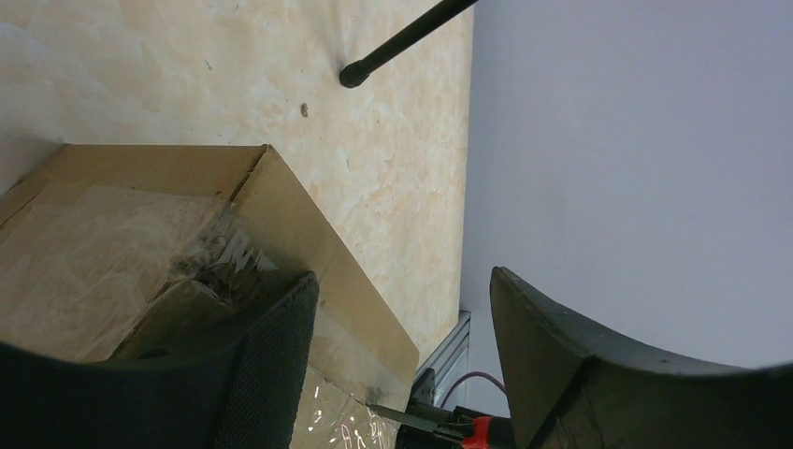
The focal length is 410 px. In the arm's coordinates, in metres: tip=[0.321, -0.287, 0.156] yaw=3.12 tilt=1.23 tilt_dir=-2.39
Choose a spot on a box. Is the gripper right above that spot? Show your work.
Box: pixel (219, 194)
Where the gripper would land: (341, 268)
Gap right in the image ≈ -0.052 m
Gap up in the image ≈ 0.033 m
Image right, in the arm's axes = (cos(yaw), sin(yaw)) = (cos(3.12), sin(3.12)) = (-1.000, 0.022)
Image up, in the arm's axes = (-sin(yaw), cos(yaw)) = (-0.022, -1.000)
Move = gap right · image right + gap up · image up = -0.052 · (-1.000, 0.022) + 0.033 · (-0.022, -1.000) = (0.051, -0.034) m
Target = tip + move = (0.321, -0.287) + (0.051, -0.034) = (0.372, -0.321) m
Distance to move = √(0.051² + (-0.034)²) = 0.061 m
Lined up (within 0.02 m)? 0.061 ≥ 0.02, so no
